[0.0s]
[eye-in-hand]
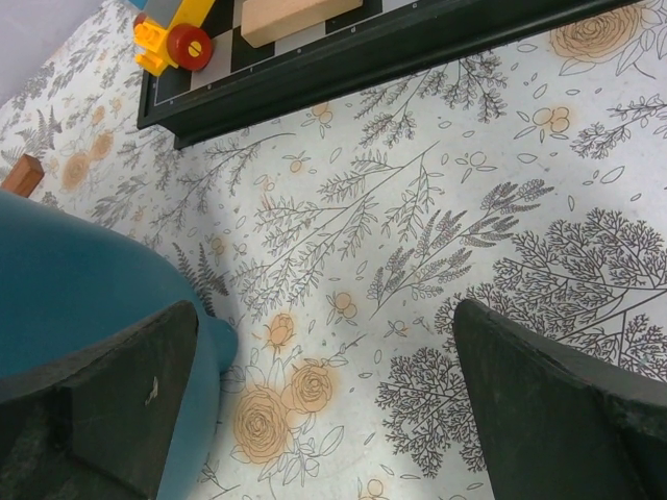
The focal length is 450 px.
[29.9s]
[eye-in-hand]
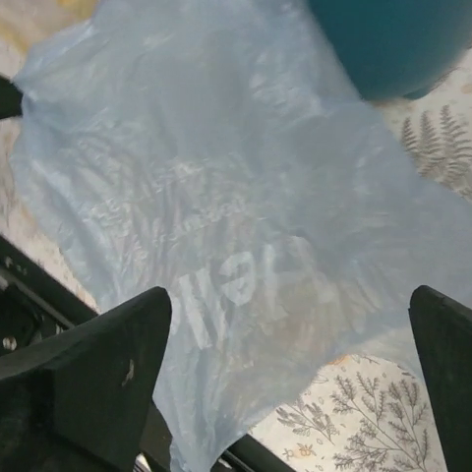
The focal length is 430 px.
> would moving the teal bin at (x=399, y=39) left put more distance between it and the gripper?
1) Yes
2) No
2
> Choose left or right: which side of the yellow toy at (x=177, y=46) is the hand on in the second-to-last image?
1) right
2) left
1
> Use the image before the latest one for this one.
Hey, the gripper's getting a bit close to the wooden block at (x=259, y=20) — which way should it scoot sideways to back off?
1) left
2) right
2
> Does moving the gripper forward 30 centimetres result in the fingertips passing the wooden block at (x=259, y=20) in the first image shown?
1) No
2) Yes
2
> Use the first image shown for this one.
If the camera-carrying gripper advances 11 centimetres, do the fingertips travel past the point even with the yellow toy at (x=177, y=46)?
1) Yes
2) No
2
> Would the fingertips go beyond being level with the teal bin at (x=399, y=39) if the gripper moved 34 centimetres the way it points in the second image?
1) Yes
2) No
1
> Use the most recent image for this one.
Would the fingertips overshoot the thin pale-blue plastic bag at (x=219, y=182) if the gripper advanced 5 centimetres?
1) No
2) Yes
1
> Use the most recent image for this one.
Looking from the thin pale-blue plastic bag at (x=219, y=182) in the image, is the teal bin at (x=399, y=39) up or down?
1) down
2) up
2
